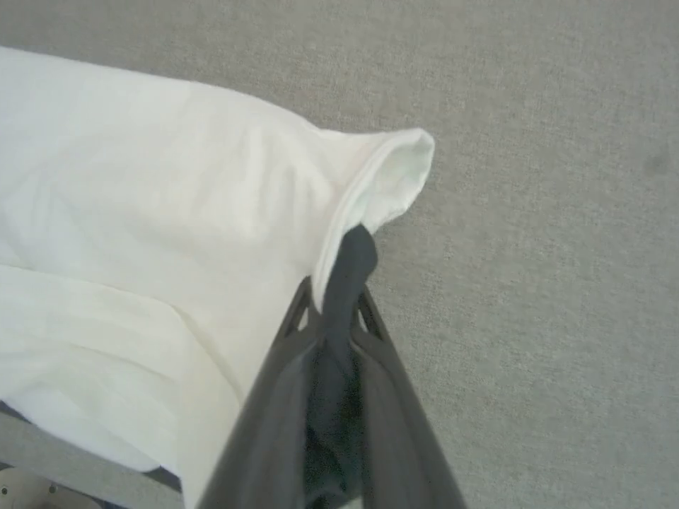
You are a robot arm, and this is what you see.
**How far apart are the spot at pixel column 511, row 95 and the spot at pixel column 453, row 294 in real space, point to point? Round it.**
roughly 11 centimetres

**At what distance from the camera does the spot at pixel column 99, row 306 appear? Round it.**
I'd say 17 centimetres.

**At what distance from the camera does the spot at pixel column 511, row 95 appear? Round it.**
Approximately 19 centimetres.

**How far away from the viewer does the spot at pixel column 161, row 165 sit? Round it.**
Approximately 17 centimetres.

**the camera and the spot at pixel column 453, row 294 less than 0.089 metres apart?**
No.

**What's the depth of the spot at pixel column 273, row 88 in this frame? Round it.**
It's 19 centimetres away.

